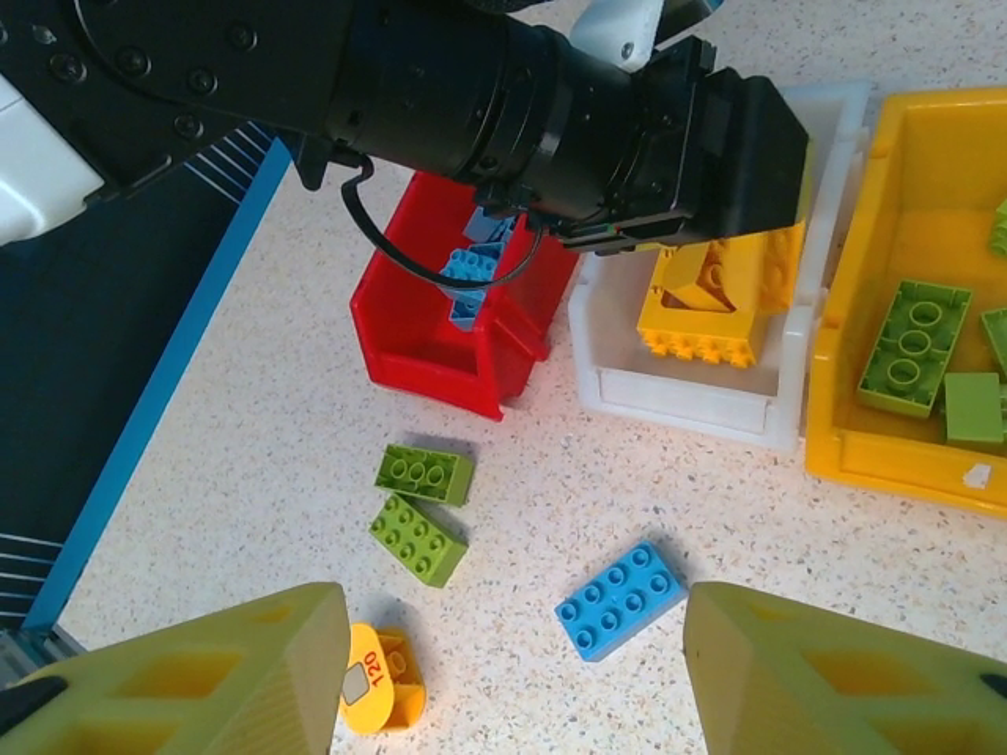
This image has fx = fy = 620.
### Tell me how wide the blue brick seen at (x=638, y=589) is.
About 0.034 m.

### Check the length of the blue brick seen at (x=638, y=589).
About 0.062 m.

### How long is it, the narrow green brick seen at (x=921, y=329)?
About 0.068 m.

### Which one is closer to the lens, the blue brick seen at (x=638, y=589) or the red bin seen at (x=400, y=329), in this image?
The blue brick.

### how far the red bin seen at (x=400, y=329) from the blue brick seen at (x=638, y=589)
About 0.249 m.

### At what distance from the camera does the narrow green brick seen at (x=921, y=329) appear?
About 0.294 m.

